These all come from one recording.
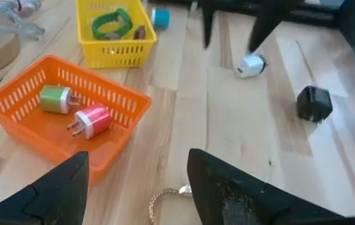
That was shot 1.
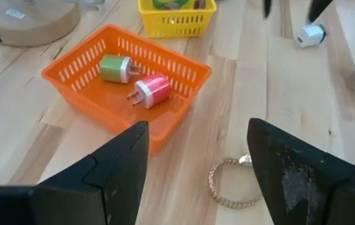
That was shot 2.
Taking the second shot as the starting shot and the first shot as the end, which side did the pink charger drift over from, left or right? right
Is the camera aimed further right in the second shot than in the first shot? no
